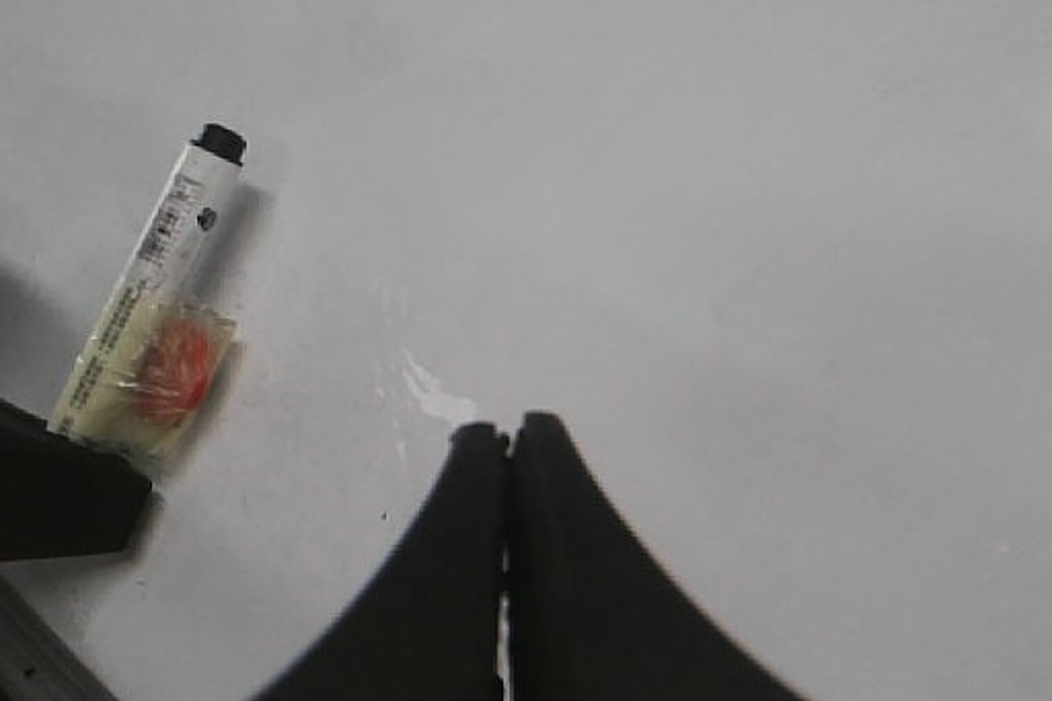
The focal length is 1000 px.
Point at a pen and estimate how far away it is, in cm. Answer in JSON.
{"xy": [181, 220], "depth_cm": 29.6}
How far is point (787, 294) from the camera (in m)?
0.231
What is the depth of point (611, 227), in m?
0.257
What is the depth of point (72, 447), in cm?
27.0
